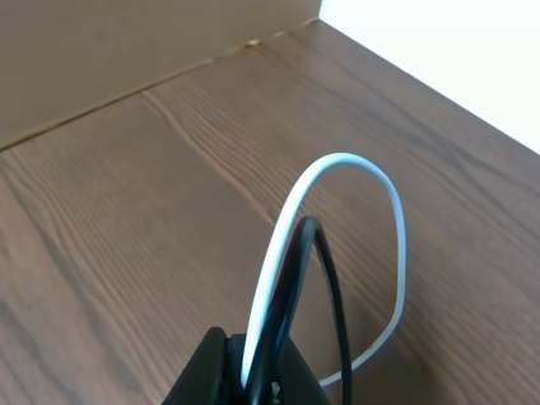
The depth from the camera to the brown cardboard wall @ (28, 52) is 41.9 centimetres.
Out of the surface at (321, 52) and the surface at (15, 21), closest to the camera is the surface at (15, 21).
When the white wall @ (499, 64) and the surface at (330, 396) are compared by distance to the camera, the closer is the surface at (330, 396).
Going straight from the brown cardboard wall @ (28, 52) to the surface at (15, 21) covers 3.5 centimetres.
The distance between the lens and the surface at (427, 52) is 60.0 centimetres.
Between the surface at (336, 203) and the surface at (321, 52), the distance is 29.5 centimetres.
